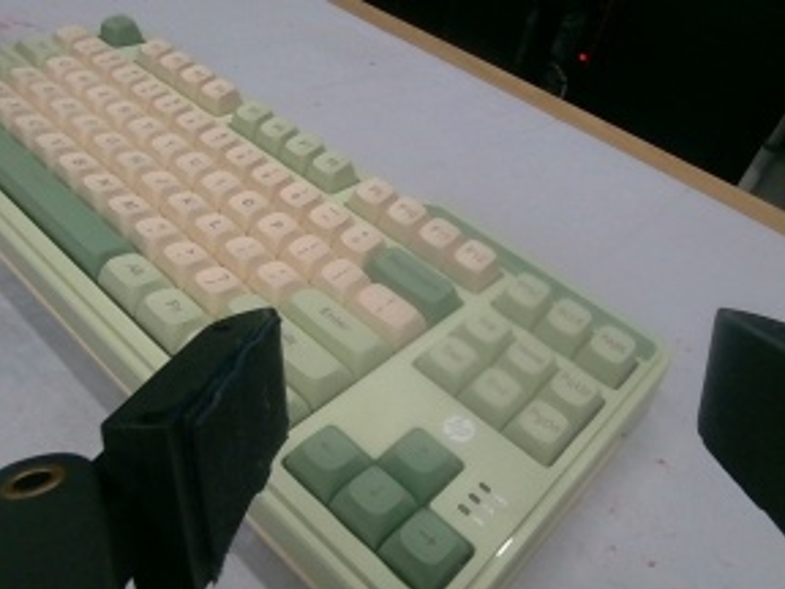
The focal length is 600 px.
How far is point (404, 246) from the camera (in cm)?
25.0
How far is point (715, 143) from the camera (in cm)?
162.5
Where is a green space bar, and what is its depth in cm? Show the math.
Position in the image: (72, 224)
Edge pixels: (21, 208), (53, 174)
Size in the image = √((53 − 21)² + (208 − 174)²) = 47 px
Actual size ≈ 1.8 cm
Depth = focal length × actual size ÷ size in the image = 600 × 1.8 ÷ 47 = 23.0 cm
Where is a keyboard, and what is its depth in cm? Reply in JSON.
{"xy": [175, 214], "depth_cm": 23.5}
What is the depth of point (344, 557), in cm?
15.5
